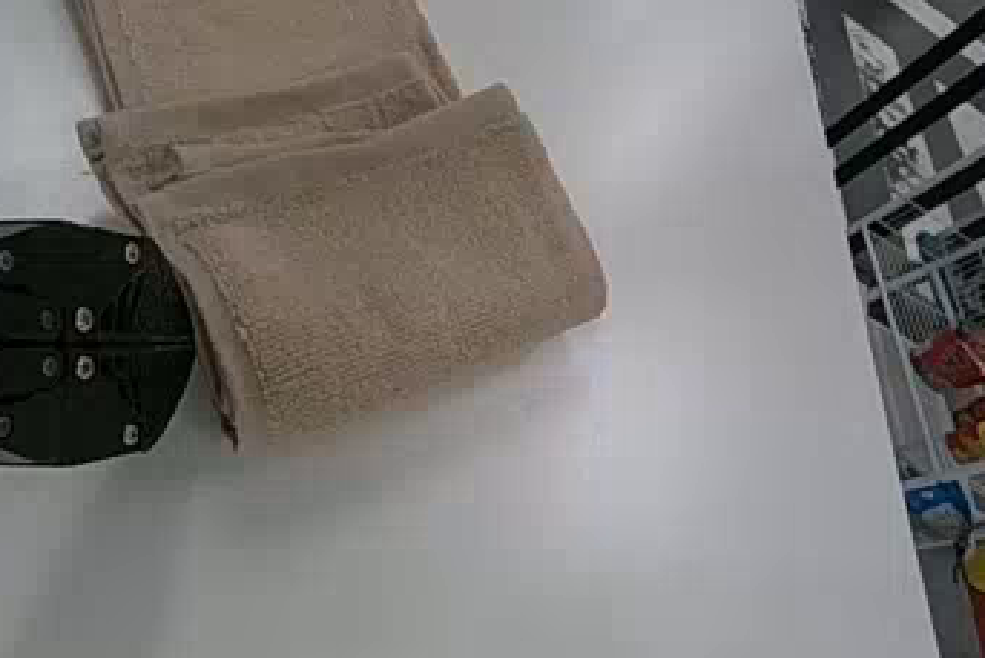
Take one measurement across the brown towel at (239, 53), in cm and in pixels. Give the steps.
True span: about 17.3 cm
Opposite edges: (90, 53), (437, 53)
Span in the image = 437 - 90 = 347 px
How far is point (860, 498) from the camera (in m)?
0.33
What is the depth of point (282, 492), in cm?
21.6
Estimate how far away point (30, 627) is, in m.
0.17
